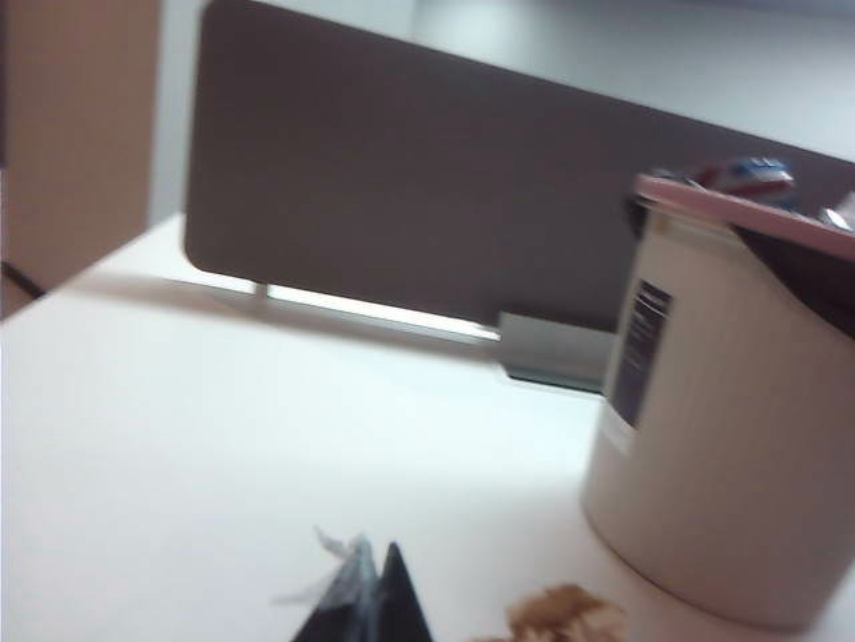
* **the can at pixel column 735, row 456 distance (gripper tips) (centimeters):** 34.3
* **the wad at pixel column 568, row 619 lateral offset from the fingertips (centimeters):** 7.7 to the right
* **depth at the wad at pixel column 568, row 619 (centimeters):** 32.8
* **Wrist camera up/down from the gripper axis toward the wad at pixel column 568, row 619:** down
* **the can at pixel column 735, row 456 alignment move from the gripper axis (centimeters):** 19.0 to the right, 17.5 down
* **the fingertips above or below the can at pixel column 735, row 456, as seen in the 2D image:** below
